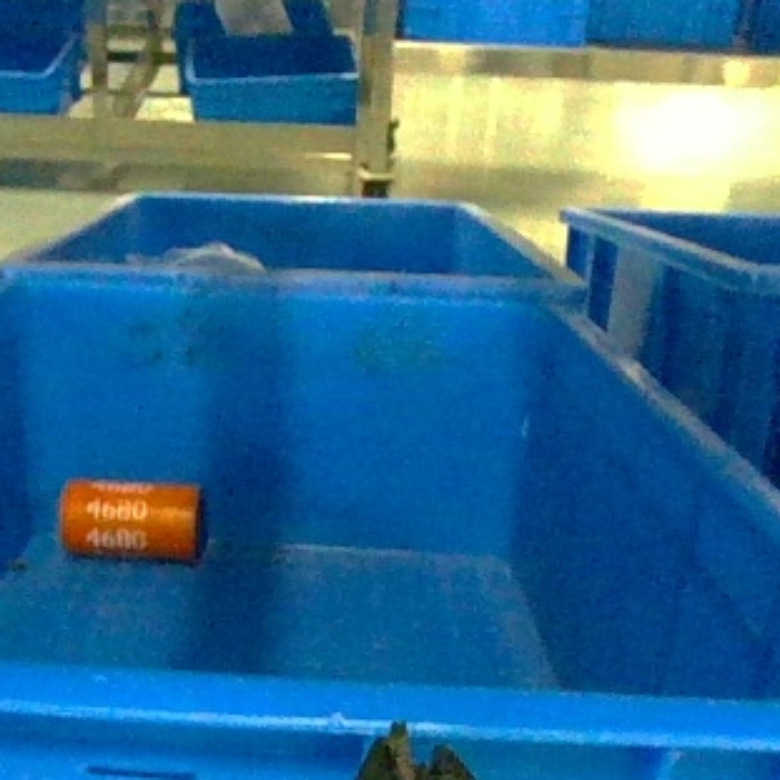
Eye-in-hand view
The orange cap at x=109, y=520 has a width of 4cm.
